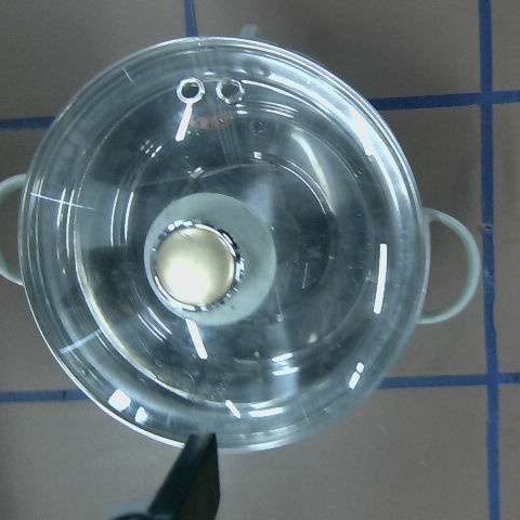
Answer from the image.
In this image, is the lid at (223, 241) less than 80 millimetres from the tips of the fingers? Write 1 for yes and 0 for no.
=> 0
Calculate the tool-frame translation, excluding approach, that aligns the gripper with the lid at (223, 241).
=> left: 63 millimetres / up: 60 millimetres
